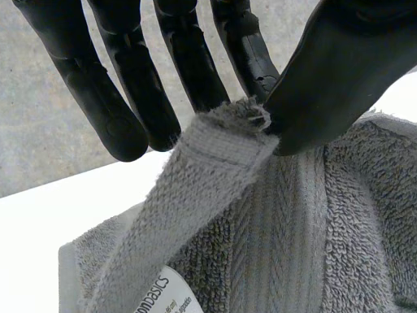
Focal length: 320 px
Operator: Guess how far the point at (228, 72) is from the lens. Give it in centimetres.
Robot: 70.7 centimetres, roughly.
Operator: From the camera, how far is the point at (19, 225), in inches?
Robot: 18.5 inches from the camera.
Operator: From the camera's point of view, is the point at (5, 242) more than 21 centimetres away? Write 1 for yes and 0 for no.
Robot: 1
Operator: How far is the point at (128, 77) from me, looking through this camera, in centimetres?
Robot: 13.8 centimetres, roughly.
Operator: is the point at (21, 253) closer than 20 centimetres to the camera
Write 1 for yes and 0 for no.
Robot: 0
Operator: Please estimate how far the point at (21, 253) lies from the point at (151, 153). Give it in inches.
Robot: approx 12.5 inches
